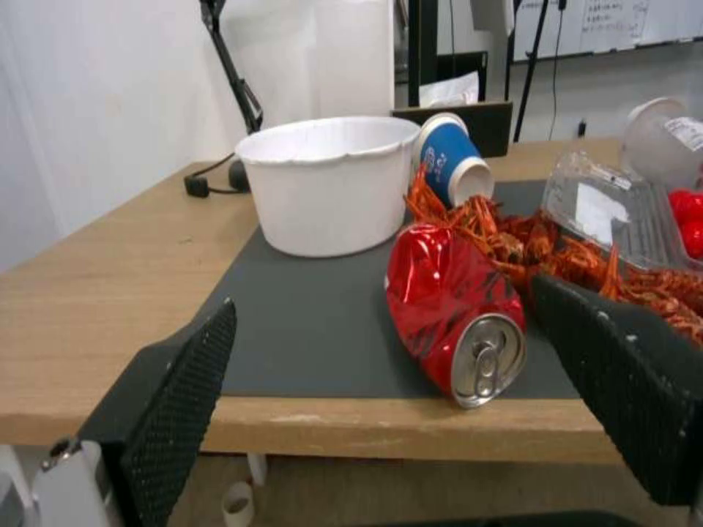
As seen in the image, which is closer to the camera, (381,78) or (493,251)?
(493,251)

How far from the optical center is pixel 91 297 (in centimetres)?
38.5

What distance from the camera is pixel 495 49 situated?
7.951ft

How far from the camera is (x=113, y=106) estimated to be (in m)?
0.844

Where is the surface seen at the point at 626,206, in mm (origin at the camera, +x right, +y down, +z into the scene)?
(307, -53, 393)

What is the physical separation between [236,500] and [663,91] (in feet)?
10.505

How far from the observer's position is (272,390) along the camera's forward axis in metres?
0.251

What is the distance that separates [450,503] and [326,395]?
954 mm

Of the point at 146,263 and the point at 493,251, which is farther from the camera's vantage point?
the point at 146,263

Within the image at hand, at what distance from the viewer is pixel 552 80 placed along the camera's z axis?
2.497m

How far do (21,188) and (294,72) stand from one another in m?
0.713

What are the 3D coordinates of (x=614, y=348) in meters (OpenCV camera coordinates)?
(0.061, 0.014, 0.082)

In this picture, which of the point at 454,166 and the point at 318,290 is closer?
the point at 318,290

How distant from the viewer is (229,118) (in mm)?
827

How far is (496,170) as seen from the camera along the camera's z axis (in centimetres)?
63.2

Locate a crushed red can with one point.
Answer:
(447,314)

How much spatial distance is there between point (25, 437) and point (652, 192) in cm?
62.2

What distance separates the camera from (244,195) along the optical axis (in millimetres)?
630
